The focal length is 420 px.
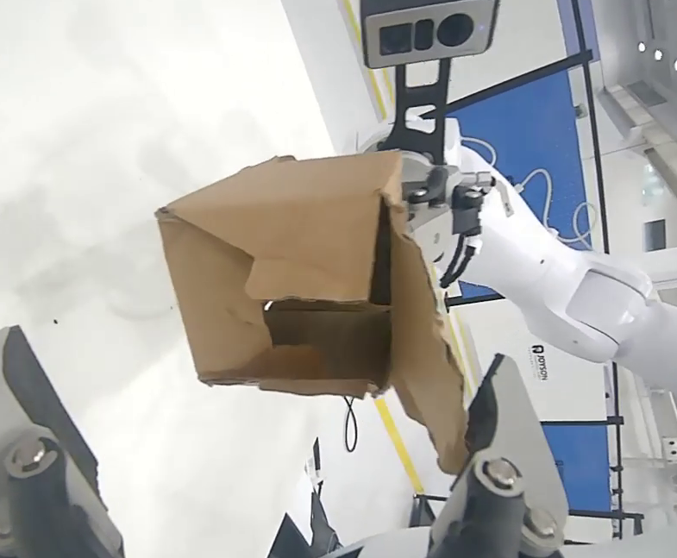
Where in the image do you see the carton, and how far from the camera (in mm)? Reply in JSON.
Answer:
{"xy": [300, 264], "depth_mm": 136}

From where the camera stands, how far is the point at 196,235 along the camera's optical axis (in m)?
0.151

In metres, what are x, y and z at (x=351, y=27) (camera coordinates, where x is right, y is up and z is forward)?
(0.070, 1.509, 2.696)

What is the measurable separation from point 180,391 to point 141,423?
49 mm

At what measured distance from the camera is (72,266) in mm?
265

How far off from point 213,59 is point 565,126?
2763 millimetres

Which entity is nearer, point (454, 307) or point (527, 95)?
point (527, 95)

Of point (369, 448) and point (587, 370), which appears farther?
point (587, 370)

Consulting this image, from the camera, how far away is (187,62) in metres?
0.414

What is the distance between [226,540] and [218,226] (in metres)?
0.337

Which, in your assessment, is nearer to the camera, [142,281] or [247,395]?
[142,281]

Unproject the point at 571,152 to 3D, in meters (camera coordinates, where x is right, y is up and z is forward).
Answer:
(1.386, 0.750, 2.766)

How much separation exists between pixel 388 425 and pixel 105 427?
2100mm

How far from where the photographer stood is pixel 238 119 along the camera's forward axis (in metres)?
0.476

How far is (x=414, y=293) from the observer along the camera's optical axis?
4.99 inches

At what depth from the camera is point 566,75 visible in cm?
259.8

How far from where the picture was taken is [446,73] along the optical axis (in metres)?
0.277

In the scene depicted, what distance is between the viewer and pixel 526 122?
2.762 m
